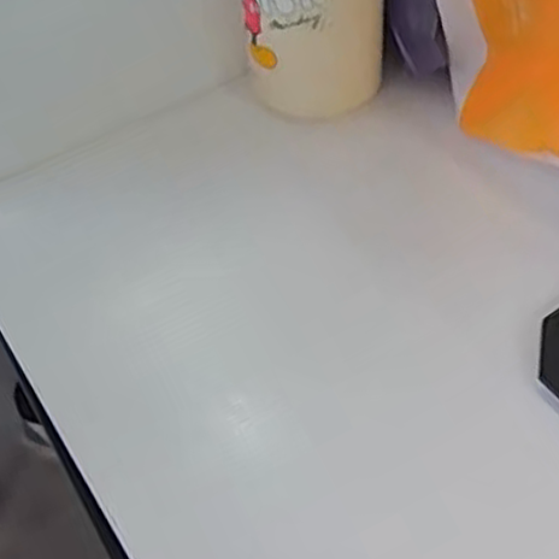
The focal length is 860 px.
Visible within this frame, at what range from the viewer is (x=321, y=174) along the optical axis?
0.53m

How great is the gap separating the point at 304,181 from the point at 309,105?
81 mm

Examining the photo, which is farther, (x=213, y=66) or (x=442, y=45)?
(x=213, y=66)

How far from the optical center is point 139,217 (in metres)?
0.56

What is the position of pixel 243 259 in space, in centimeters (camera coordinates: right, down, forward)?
(-2.4, -1.3, 56.7)

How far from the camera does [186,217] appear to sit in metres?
0.57

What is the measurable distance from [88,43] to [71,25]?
1.9 cm

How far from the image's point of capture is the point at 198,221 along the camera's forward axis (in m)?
0.57

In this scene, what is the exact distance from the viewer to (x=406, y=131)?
0.52 meters

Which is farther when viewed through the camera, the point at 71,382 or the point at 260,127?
the point at 71,382

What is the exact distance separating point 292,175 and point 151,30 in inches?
5.21

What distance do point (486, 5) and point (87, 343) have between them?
13.41 inches

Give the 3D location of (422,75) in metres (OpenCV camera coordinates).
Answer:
(0.090, -0.129, 0.544)

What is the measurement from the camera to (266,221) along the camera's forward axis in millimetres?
551

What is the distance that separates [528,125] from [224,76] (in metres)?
0.21

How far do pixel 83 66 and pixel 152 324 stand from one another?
17.7 centimetres

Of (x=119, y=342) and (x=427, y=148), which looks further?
(x=119, y=342)

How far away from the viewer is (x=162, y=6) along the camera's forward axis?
0.55 metres

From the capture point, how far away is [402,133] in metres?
0.52

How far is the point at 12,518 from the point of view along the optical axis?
121.5cm

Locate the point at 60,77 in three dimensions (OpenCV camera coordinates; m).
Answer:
(-0.142, -0.131, 0.557)
